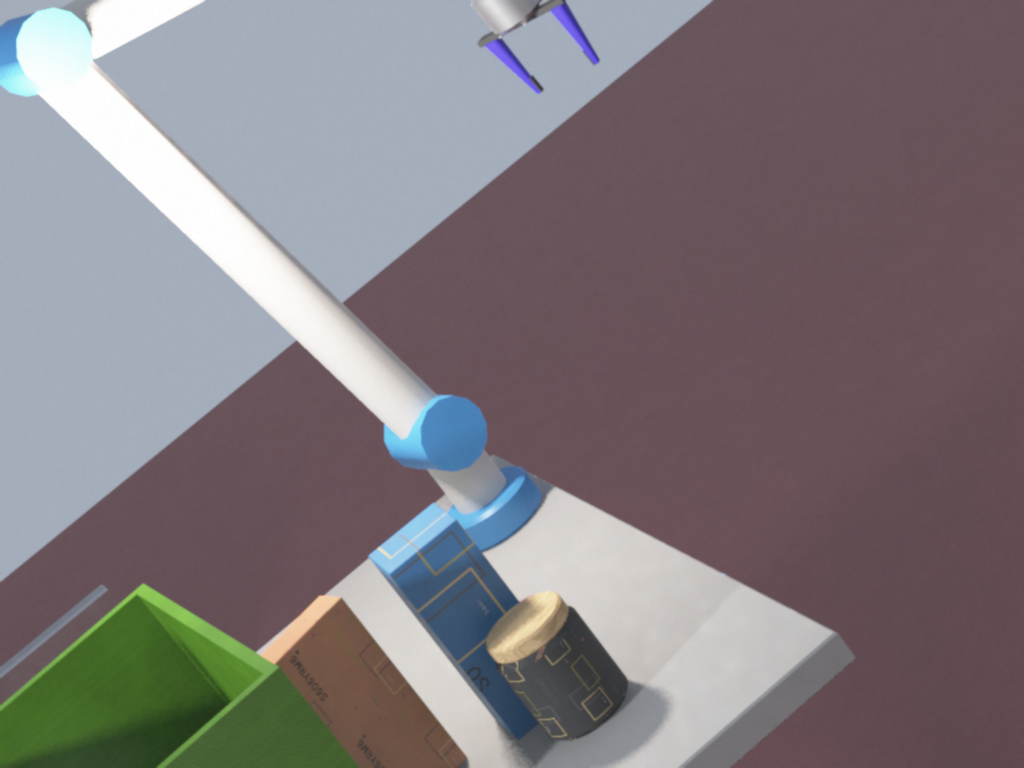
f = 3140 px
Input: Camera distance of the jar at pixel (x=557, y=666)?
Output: Looking through the camera, the jar at pixel (x=557, y=666) is about 2.52 metres away.
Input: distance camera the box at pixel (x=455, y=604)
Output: The box at pixel (x=455, y=604) is at a depth of 2.58 metres.
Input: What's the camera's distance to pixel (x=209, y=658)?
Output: Judging by eye, pixel (x=209, y=658) is 2.69 metres from the camera.
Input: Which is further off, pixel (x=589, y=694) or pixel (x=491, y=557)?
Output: In this photo, of pixel (x=589, y=694) and pixel (x=491, y=557), the more distant one is pixel (x=491, y=557).
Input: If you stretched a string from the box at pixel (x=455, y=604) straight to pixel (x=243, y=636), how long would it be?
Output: Pixel (x=243, y=636) lies at a distance from the box at pixel (x=455, y=604) of about 3.35 metres.
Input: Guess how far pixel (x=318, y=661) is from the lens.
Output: Pixel (x=318, y=661) sits 2.58 metres from the camera.
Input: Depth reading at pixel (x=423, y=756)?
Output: Relative to the camera, pixel (x=423, y=756) sits at a depth of 2.63 metres.
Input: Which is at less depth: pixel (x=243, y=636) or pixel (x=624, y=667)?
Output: Between pixel (x=243, y=636) and pixel (x=624, y=667), the one that comes first in depth is pixel (x=624, y=667).
